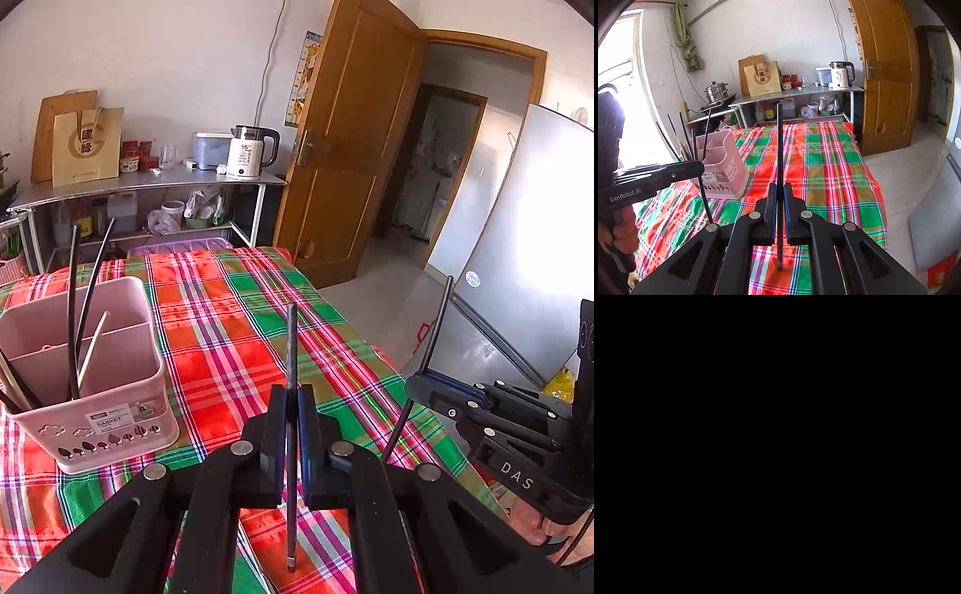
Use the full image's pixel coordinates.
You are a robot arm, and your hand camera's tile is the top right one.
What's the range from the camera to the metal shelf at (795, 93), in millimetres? 1099 mm
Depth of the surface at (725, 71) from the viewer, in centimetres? 142.0 cm
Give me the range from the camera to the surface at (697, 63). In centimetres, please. 129.3 cm
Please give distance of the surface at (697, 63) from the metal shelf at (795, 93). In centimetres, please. 136.3 cm
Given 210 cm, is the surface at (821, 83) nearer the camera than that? yes
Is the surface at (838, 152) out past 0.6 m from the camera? no
